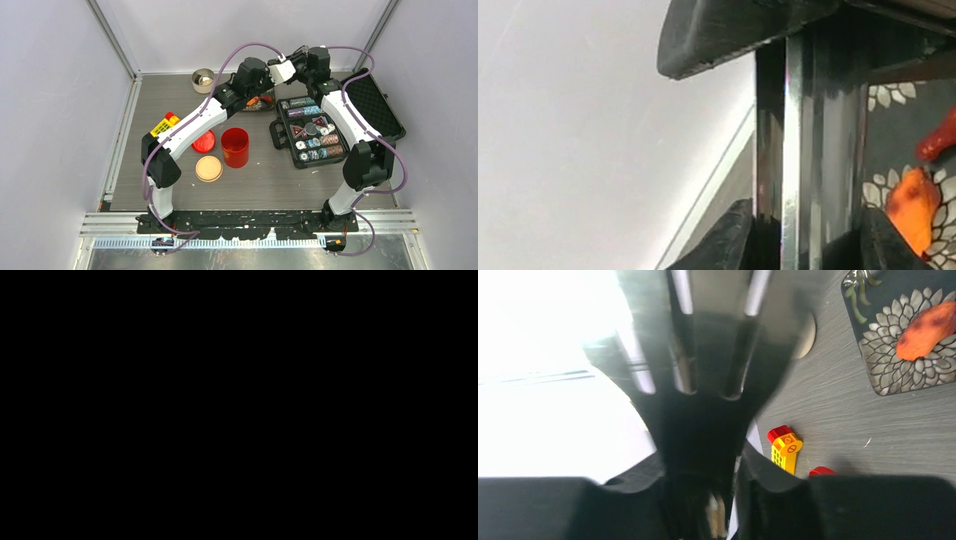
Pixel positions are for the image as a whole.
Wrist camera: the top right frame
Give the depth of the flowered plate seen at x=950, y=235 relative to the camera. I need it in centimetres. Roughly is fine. Roughly 41 cm.
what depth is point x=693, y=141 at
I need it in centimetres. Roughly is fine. Roughly 60 cm.
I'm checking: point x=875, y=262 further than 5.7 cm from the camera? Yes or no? Yes.
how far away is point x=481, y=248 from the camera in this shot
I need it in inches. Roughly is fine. Roughly 21 in.
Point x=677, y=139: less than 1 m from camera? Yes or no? Yes.
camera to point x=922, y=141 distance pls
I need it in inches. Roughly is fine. Roughly 17 in.
